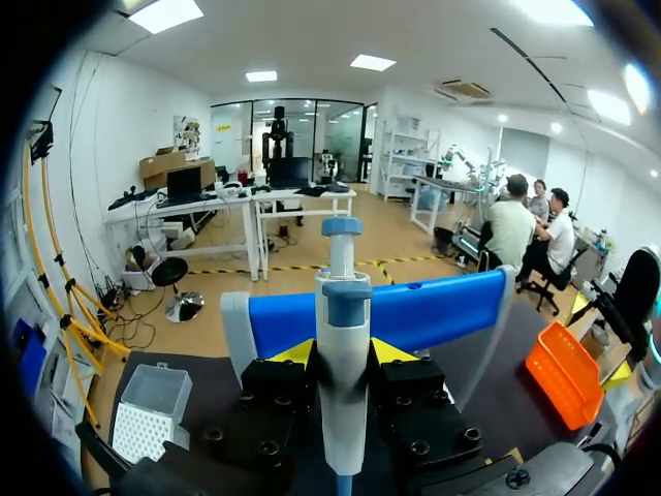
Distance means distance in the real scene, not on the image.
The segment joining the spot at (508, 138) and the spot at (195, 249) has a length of 6.96 m.
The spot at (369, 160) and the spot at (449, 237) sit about 3.81 m from each other.
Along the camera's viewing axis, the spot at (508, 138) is 3.86 m out.
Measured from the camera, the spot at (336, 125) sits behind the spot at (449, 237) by 2.51 m.
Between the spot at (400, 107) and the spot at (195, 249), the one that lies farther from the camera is the spot at (400, 107).
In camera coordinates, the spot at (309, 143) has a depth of 4.99 m.
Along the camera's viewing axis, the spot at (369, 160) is 5.38 m out.
